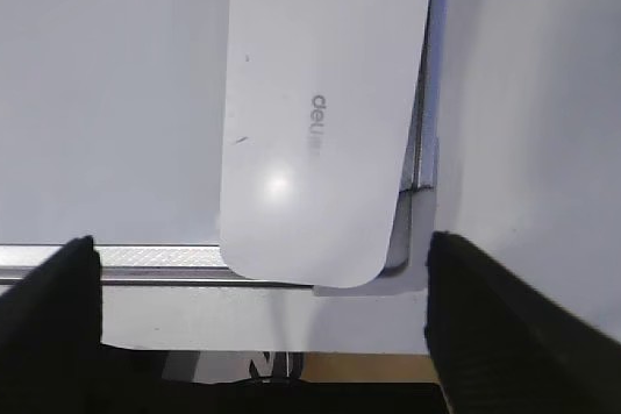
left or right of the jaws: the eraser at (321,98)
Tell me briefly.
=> From what I can see, right.
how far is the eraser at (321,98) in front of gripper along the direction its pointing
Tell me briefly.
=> Roughly 84 millimetres ahead of the tips.
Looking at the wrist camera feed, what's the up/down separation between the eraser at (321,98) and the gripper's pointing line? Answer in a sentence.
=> Jog 10 millimetres up.
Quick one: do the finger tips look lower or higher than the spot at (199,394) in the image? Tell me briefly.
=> The finger tips are higher in the image.
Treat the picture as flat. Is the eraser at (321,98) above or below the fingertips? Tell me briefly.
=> In the picture, the eraser at (321,98) is above the fingertips.
